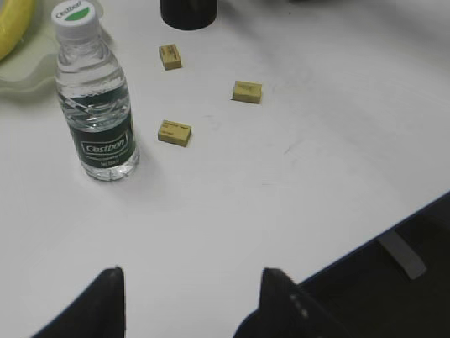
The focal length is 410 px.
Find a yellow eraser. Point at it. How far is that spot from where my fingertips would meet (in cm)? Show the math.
Where the fingertips would meet: at (190, 308), depth ≈ 12.0 cm
Yellow eraser: at (176, 134), depth ≈ 43.5 cm
Forward = object depth - fingertip depth = 43.5 - 12.0 = 31.5 cm
Right of the fingertips ≈ -0.8 cm
Down from the fingertips ≈ -9.0 cm
Straight-line distance = sqrt(forward^2 + right^2 + down^2) = sqrt(31.5^2 + (-0.8)^2 + (-9.0)^2) = 32.8 cm
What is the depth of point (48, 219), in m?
0.39
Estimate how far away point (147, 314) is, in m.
0.34
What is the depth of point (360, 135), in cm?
44.4
